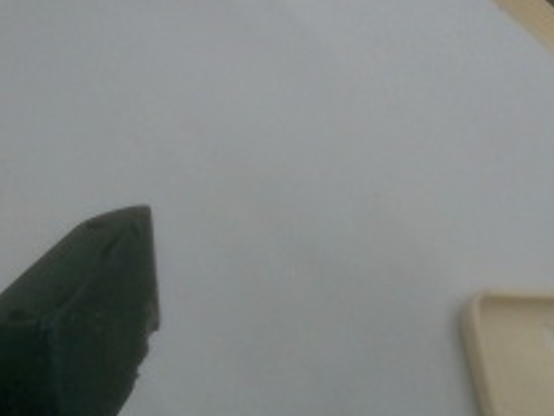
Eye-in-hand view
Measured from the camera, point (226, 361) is twenty-one centimetres away.
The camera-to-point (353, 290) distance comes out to twenty-four centimetres.
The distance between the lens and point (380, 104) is thirty centimetres.
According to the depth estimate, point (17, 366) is seven centimetres from the camera.
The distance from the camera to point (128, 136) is twenty-five centimetres.
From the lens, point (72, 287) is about seven centimetres away.
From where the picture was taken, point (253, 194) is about twenty-five centimetres away.
